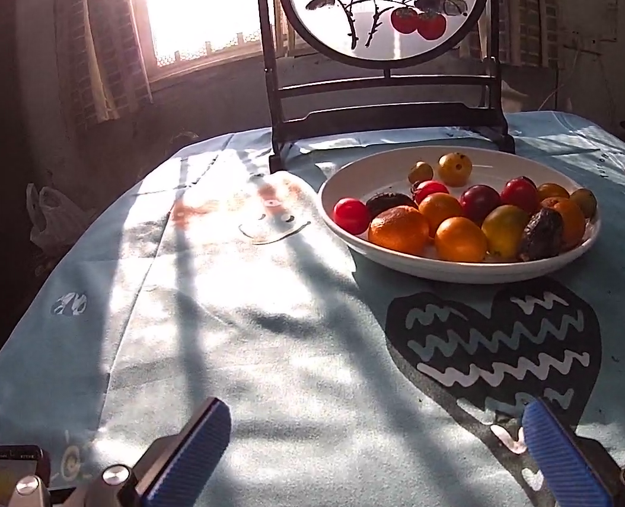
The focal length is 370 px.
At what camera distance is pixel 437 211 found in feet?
0.869

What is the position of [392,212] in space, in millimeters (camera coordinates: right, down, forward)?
(56, -30, 256)

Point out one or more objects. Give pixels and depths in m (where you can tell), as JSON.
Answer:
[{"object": "phone", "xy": [0, 504]}, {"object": "white plate", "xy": [494, 275], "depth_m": 0.206}]

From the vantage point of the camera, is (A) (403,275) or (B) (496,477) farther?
(A) (403,275)

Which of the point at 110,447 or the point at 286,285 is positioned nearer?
the point at 110,447

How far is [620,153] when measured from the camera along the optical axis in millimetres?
410

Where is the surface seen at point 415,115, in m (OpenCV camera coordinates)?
(0.152, -0.219, 0.523)

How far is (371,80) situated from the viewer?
501 millimetres

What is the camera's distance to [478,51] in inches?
34.35

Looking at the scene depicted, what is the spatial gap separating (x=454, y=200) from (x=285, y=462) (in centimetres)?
22.3

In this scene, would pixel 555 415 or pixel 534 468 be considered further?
pixel 534 468

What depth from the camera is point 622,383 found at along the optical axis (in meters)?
0.145

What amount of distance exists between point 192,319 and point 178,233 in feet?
0.463

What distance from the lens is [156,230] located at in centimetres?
37.9

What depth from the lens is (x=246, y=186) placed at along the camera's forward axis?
453 millimetres

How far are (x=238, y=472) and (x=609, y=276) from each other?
297mm

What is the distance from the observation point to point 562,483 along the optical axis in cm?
6.4

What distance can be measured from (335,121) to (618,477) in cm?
55.2
